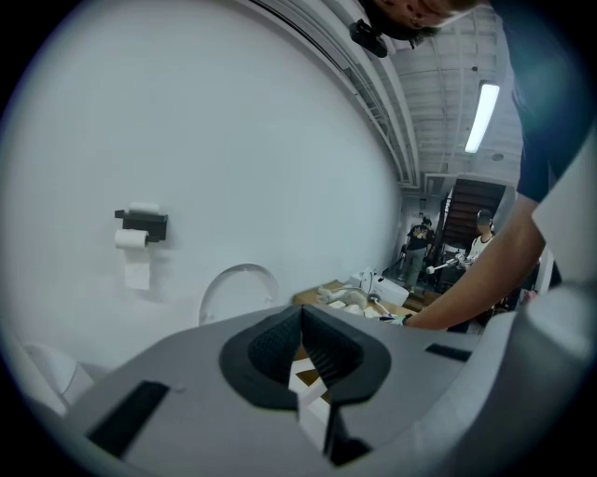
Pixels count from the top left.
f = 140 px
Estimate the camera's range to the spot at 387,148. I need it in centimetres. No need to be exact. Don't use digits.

two hundred five centimetres

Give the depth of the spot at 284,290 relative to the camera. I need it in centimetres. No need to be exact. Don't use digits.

eighty-eight centimetres

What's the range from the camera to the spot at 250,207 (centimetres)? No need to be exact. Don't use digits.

sixty-four centimetres

